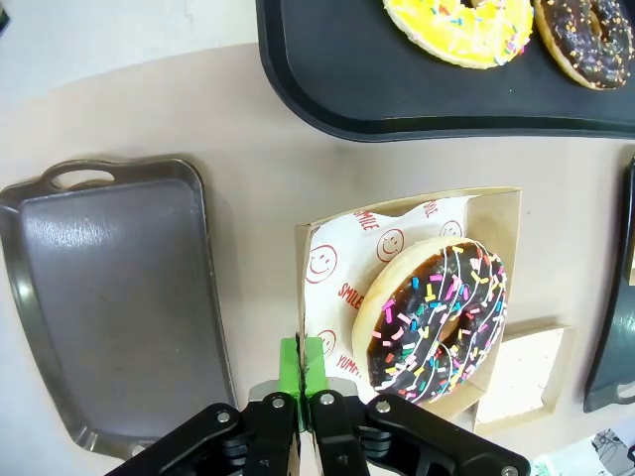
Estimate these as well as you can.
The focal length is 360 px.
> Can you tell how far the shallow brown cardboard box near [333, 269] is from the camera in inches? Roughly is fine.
6
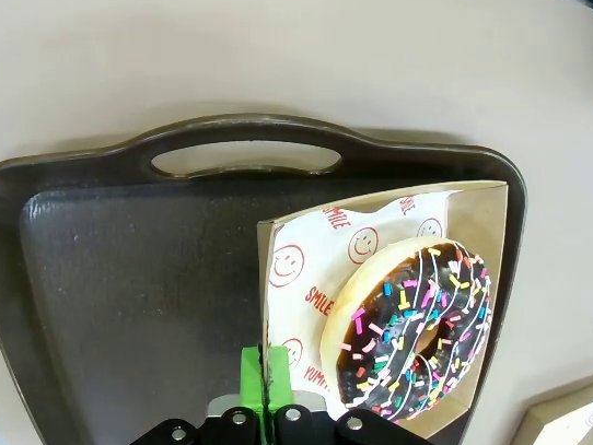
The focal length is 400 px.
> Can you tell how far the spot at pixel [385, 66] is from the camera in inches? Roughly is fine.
7
